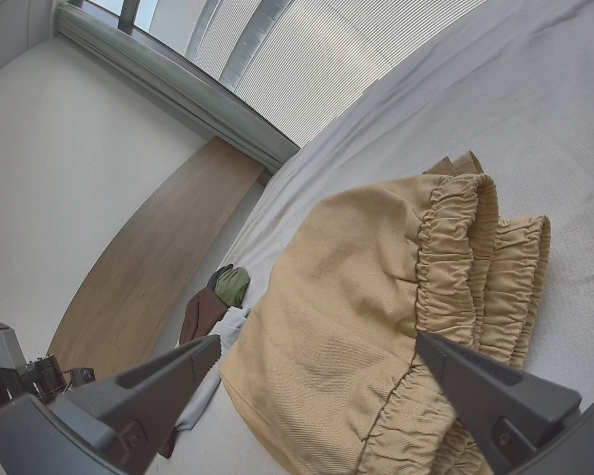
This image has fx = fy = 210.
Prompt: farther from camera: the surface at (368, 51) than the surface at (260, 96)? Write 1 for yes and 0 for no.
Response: 0

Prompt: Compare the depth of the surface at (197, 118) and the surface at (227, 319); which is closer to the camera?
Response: The surface at (227, 319) is closer.

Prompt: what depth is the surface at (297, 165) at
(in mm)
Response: Somewhere near 847 mm.

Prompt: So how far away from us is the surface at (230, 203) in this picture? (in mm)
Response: Depth: 1128 mm.

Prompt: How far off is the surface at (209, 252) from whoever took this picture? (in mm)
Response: I'd say 996 mm.

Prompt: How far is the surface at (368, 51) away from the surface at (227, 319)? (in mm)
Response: Close to 1159 mm.

